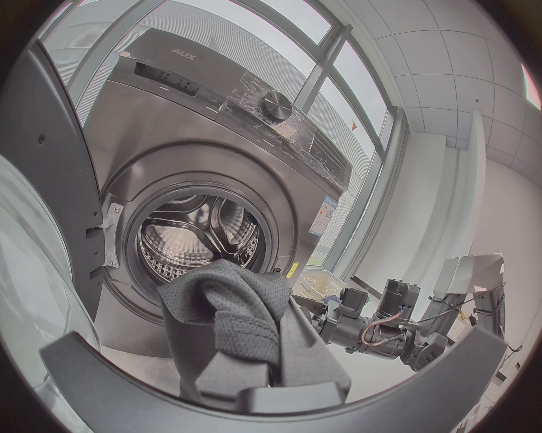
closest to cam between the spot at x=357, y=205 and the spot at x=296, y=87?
The spot at x=296, y=87.
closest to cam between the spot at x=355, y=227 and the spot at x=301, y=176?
The spot at x=301, y=176.
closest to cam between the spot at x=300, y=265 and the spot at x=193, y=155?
The spot at x=193, y=155.
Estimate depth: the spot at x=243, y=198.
277 mm.
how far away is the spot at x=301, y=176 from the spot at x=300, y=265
262 mm.
